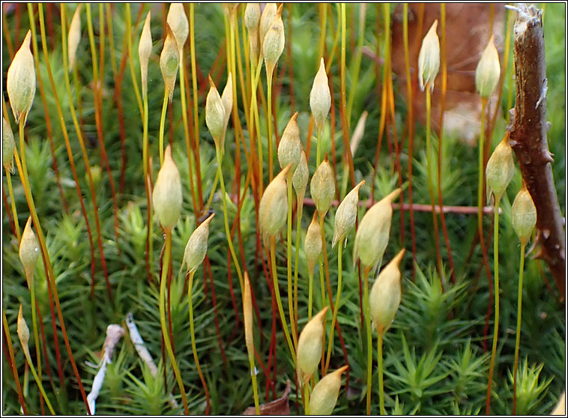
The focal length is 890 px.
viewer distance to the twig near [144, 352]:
9 centimeters
